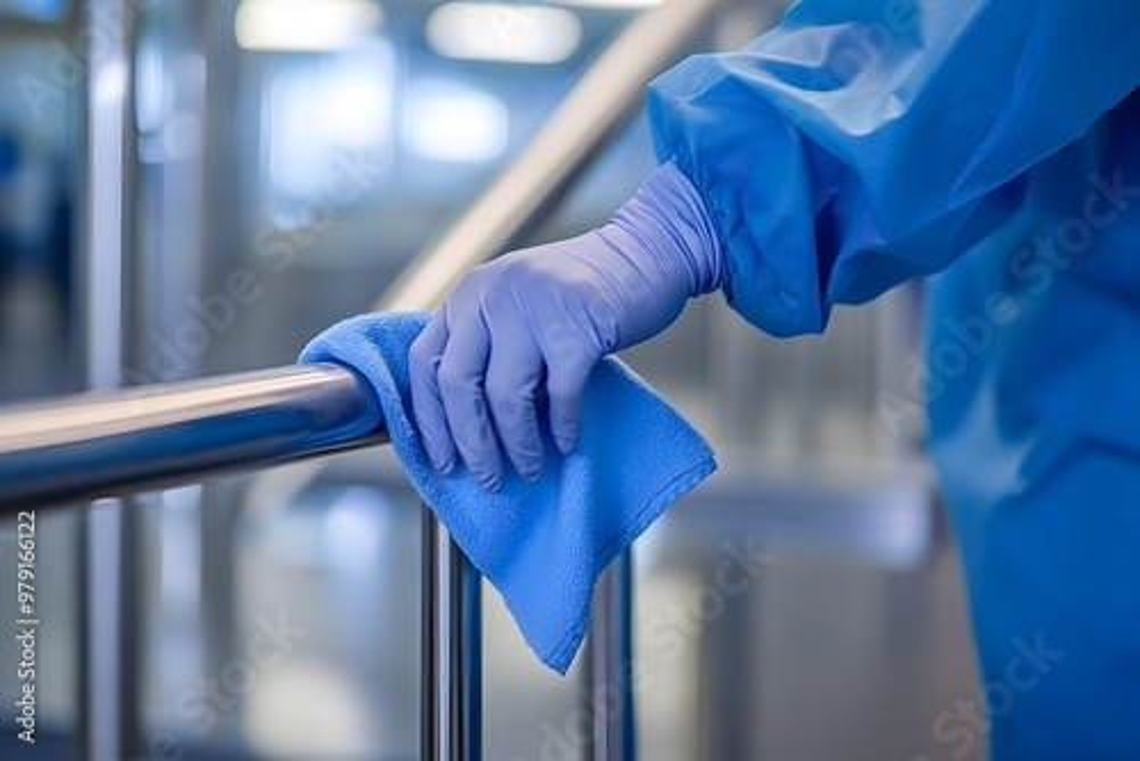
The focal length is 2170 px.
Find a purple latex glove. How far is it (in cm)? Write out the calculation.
Location: (555, 329)
Edge pixels: (425, 440), (701, 201)
Size in pixels = sqrt((701 - 425)^2 + (440 - 201)^2) = 365 px
Actual size: about 18.9 cm
Depth = focal length * actual size / size in pixels = 2170 * 18.9 / 365 = 112.4 cm
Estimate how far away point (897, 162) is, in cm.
122.3
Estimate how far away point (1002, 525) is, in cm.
145.0
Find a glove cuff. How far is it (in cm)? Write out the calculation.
Location: (676, 228)
Edge pixels: (646, 178), (717, 288)
Size in pixels = sqrt((717 - 646)^2 + (288 - 178)^2) = 131 px
Actual size: about 7.6 cm
Depth = focal length * actual size / size in pixels = 2170 * 7.6 / 131 = 125.9 cm
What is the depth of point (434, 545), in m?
1.165
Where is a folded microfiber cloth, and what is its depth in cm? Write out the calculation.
Location: (548, 509)
Edge pixels: (311, 345), (630, 541)
Size in pixels = sqrt((630 - 311)^2 + (541 - 345)^2) = 374 px
Actual size: about 19.2 cm
Depth = focal length * actual size / size in pixels = 2170 * 19.2 / 374 = 111.4 cm
